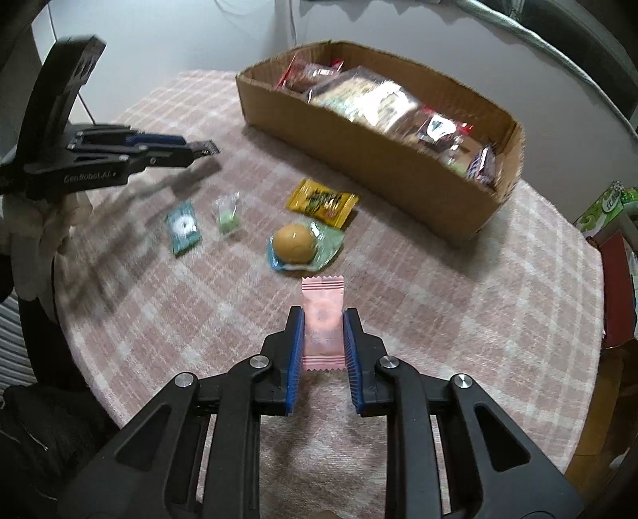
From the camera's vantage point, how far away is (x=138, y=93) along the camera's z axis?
0.315 meters

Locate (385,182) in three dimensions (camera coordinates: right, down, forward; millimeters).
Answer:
(48, -51, 172)

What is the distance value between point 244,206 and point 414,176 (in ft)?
0.424

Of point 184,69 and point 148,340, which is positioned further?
point 184,69

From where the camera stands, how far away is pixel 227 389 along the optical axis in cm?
6.1

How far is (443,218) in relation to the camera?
0.158 meters

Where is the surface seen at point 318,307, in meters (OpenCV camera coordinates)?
(-0.001, 0.028, 0.124)

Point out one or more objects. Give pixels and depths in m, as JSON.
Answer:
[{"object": "yellow packet", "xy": [323, 200], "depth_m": 0.179}, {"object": "small pink packet", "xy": [323, 300], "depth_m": 0.125}, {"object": "green wrapper", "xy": [328, 244], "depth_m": 0.170}, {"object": "teal packet", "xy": [184, 228], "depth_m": 0.172}, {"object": "open cardboard box", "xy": [359, 132], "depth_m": 0.147}]

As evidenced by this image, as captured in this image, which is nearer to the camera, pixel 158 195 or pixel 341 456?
pixel 341 456

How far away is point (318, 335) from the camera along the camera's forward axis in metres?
0.117

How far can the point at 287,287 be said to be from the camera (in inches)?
6.19

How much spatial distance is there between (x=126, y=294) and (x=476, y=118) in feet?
1.260

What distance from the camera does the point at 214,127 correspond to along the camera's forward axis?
242 mm

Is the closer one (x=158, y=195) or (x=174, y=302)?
(x=174, y=302)

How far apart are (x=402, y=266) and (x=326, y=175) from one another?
9.8 centimetres

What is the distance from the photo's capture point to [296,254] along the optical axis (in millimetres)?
155

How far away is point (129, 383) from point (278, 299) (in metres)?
0.134

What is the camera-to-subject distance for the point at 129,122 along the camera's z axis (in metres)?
0.274
